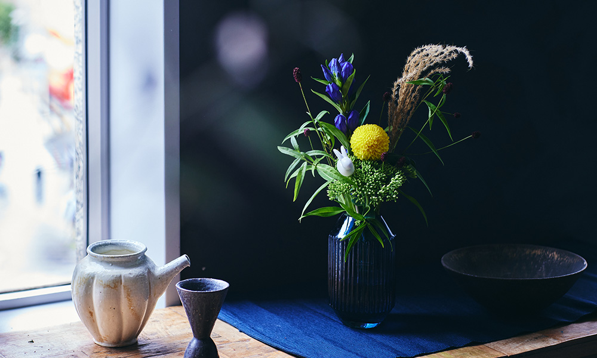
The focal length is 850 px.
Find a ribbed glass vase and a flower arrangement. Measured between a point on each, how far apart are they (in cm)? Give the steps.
Ribbed glass vase: pixel (361, 275), depth ≈ 150.4 cm
Flower arrangement: pixel (371, 145), depth ≈ 144.9 cm
Offset across the image ≈ 22.9 cm
Depth offset = 150.4 − 144.9 = 5.5 cm
Straight-line distance = √(offset across the image² + depth offset²) = √(22.9² + 5.5²) = 23.6 cm
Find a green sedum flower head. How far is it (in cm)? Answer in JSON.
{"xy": [371, 183], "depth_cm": 145.9}
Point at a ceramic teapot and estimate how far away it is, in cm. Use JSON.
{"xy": [119, 290], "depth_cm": 138.8}
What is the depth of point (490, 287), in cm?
154.4
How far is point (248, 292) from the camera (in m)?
1.75
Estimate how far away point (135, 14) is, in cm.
164.8
